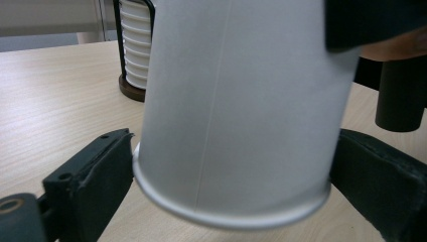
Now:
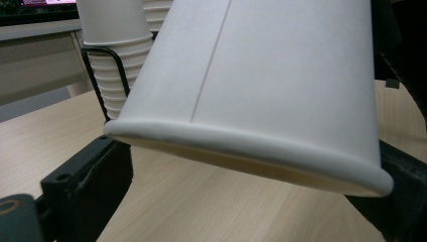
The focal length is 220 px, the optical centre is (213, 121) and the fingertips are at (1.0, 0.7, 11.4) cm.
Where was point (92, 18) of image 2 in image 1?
out of view
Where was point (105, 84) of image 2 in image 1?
[131, 34]
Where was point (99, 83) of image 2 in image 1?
[124, 32]
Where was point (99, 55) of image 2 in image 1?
[132, 1]
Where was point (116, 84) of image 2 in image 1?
[143, 37]
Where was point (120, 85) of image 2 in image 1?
[147, 39]
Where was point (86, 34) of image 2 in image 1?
out of view
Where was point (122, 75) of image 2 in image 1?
[151, 29]
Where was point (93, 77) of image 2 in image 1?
[119, 24]
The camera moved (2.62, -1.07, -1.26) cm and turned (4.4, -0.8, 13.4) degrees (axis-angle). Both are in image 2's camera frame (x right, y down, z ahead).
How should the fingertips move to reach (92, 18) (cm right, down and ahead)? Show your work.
In image 1: out of view, so can't triangulate
Depth ~ 24.9 cm
Right of the camera ~ -13.9 cm
Down from the camera ~ -11.8 cm
From the fingertips = (right, down, depth) - fingertips = (-13.9, -11.8, 24.9) - (1.0, 0.7, 11.4) = (-14.9, -12.5, 13.5) cm
Would the fingertips close on that exact spot? no
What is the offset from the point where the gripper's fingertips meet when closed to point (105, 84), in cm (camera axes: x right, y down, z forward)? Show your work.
In image 1: (131, 34)
Lens distortion: small
With the camera's turn undone = (131, 34) rotated by (-4.4, 0.8, -13.4) degrees = (121, 73)
Parallax in x = 121 - 105 = 16 px
Pixels from centre = 121 - 213 = -92 px
Depth = (focal length * move right - pixels from centre * move ahead) / parallax = (220 * 2.62 - (-92) * (-1.26)) / 16 = (576.4 - 115.92) / 16 = 460.48 / 16 = 28.8 cm
Right of the camera ~ -14.3 cm
Down from the camera ~ -4.9 cm
From the fingertips = (right, down, depth) - fingertips = (-14.3, -4.9, 28.8) - (1.0, 0.7, 11.4) = (-15.3, -5.6, 17.4) cm
Would the fingertips close on that exact spot? no
